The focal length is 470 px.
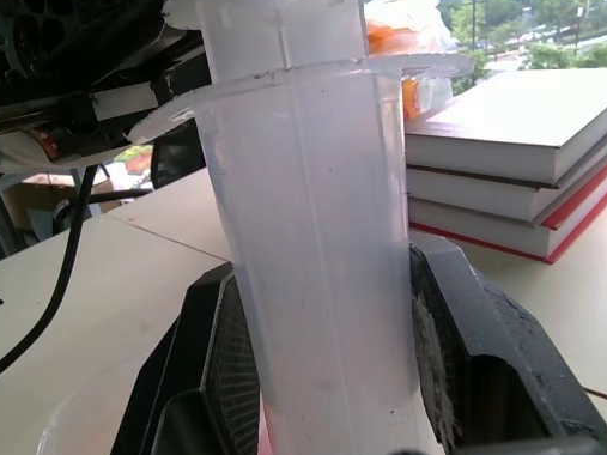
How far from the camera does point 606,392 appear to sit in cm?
29.3

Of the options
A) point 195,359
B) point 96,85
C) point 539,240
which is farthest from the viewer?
point 539,240

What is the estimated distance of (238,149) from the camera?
7.7 centimetres

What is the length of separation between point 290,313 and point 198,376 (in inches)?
0.93

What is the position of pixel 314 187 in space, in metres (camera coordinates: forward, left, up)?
(0.077, -0.002, 0.006)

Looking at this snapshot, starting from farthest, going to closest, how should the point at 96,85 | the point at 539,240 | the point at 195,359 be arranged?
the point at 539,240 > the point at 96,85 > the point at 195,359

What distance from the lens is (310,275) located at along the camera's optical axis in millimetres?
81

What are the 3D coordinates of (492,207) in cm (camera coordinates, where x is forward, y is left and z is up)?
(43.6, -17.1, 1.8)

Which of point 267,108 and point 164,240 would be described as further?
point 164,240

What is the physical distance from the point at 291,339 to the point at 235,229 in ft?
0.073

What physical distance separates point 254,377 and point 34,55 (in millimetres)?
85

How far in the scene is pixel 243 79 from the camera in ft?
0.239

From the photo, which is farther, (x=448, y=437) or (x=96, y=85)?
(x=96, y=85)

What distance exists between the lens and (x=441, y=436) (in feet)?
0.253

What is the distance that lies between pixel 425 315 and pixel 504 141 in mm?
378

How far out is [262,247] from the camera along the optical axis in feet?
0.265

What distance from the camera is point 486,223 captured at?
1.492 ft

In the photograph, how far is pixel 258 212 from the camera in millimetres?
79

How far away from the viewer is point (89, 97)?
110mm

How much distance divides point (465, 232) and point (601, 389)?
0.677 feet

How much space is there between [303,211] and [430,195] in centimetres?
41.9

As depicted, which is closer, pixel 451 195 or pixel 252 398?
pixel 252 398

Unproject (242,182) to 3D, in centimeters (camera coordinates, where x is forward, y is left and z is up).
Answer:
(7.9, 1.0, 0.7)
